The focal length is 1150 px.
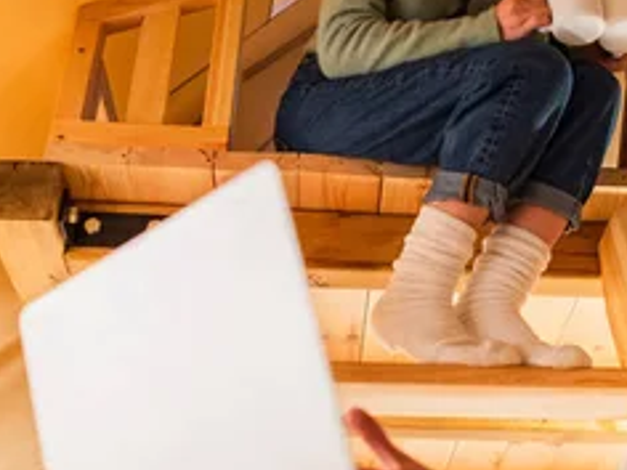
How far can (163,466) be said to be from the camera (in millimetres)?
730

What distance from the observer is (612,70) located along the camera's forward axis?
1652 millimetres

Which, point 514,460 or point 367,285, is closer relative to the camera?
point 367,285

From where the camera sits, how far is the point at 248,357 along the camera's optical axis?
697 millimetres

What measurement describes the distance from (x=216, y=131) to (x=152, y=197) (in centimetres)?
15

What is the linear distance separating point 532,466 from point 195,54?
133 centimetres

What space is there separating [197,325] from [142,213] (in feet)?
3.72

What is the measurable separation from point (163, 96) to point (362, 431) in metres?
1.16

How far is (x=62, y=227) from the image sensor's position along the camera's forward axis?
1769mm

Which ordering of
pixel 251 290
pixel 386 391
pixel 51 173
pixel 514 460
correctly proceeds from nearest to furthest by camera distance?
pixel 251 290 → pixel 386 391 → pixel 51 173 → pixel 514 460

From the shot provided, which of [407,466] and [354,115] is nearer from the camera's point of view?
[407,466]

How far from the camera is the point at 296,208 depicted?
72.3 inches

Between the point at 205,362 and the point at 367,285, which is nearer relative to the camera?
the point at 205,362

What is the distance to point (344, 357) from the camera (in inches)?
96.4

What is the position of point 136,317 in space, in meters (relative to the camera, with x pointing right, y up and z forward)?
(-0.11, -0.05, 0.75)

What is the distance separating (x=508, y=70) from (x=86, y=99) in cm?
73

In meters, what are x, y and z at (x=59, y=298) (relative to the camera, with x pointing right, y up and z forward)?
(-0.17, -0.04, 0.79)

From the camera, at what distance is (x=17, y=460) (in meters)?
2.90

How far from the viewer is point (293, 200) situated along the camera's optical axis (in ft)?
5.95

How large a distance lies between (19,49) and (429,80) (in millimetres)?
724

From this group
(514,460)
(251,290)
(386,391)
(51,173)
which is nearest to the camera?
(251,290)

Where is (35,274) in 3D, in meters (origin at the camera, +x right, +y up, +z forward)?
(-0.44, -0.06, 1.88)

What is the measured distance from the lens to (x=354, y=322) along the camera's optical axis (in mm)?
2284
